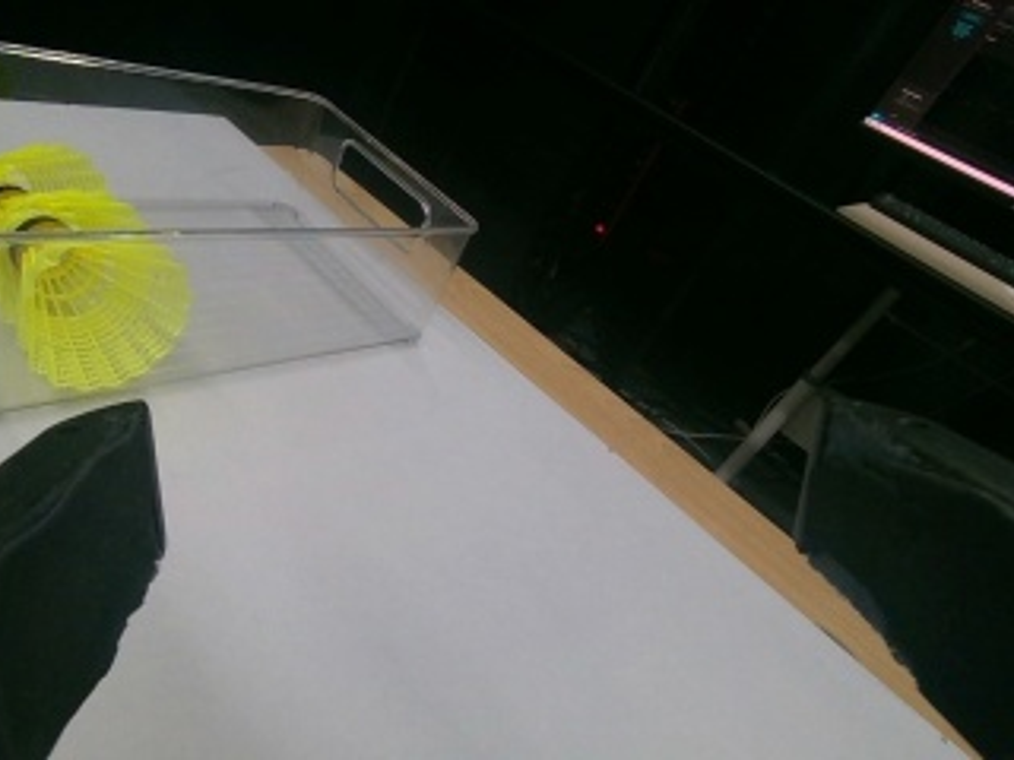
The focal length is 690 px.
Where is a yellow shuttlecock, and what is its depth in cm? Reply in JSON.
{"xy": [87, 283], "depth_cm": 23.2}
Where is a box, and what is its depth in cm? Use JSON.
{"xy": [305, 232], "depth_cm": 27.9}
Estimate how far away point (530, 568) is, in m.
0.294
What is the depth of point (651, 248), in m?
1.689
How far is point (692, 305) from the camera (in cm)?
157.6
